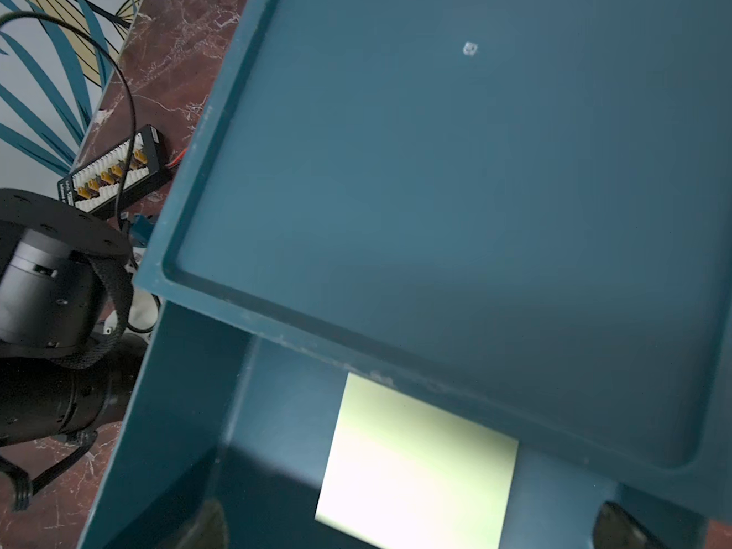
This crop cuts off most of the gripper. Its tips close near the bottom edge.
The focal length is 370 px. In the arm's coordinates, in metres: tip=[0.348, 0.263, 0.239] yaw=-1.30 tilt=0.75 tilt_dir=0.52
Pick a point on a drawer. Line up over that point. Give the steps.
Drawer: at (459, 182)
Where the gripper would land: (441, 481)
Error right in the picture ≈ 0.014 m
Error up in the picture ≈ 0.089 m
Picture right, in the arm's axes = (cos(yaw), sin(yaw)) = (cos(-1.30), sin(-1.30)) = (0.267, -0.964)
Picture up, in the arm's axes = (-sin(yaw), cos(yaw)) = (0.964, 0.267)
Move = error right · picture right + error up · picture up = 0.014 · (0.267, -0.964) + 0.089 · (0.964, 0.267) = (0.090, 0.010) m
Goal = tip + move = (0.348, 0.263) + (0.090, 0.010) = (0.438, 0.273) m
Length of the move = √(0.090² + 0.010²) = 0.091 m
Lined up already (within 0.02 m)? 0.091 ≥ 0.02, so no
